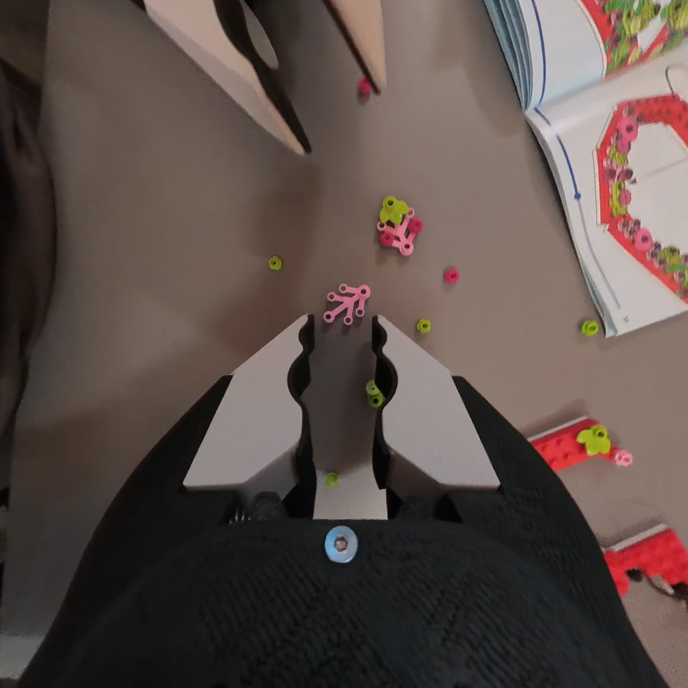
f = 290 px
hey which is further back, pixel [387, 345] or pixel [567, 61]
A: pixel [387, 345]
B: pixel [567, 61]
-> B: pixel [567, 61]
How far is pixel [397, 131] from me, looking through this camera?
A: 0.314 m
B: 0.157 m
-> B: 0.157 m
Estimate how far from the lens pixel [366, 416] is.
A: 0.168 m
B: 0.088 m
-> A: 0.168 m
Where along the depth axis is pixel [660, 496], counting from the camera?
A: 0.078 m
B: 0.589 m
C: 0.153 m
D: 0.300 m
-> C: 0.153 m
